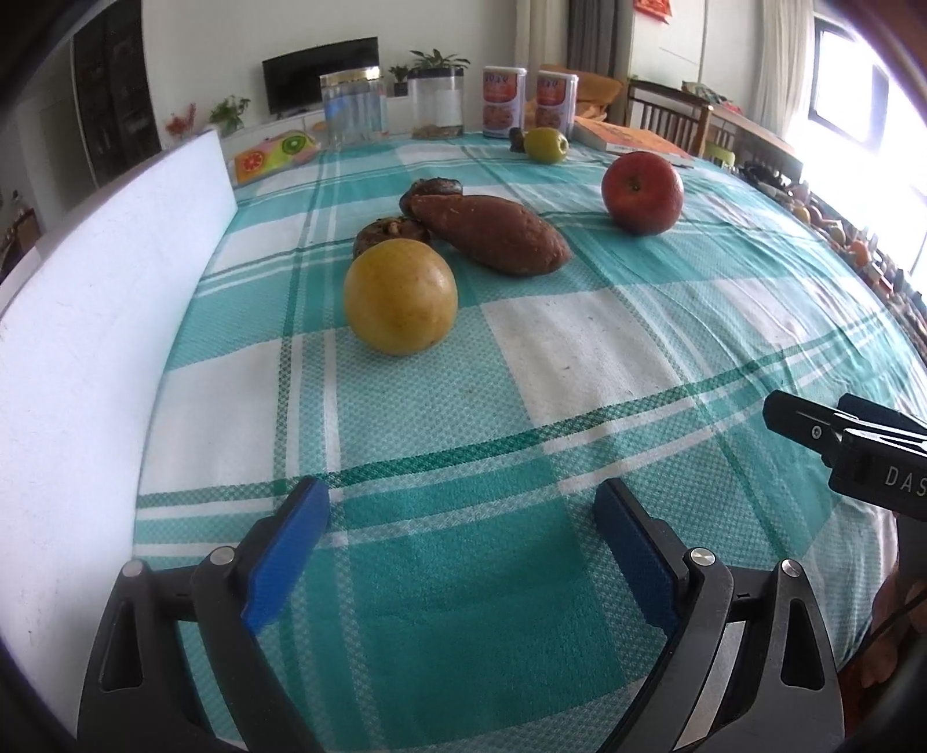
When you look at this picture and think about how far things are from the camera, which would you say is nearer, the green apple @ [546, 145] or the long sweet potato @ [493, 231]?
long sweet potato
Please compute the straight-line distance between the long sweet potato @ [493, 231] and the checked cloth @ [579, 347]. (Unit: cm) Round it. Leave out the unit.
8
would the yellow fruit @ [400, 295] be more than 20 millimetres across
Yes
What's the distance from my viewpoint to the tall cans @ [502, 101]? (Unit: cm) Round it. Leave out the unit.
39
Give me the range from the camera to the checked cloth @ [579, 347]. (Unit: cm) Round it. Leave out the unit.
16
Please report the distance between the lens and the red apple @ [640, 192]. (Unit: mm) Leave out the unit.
208
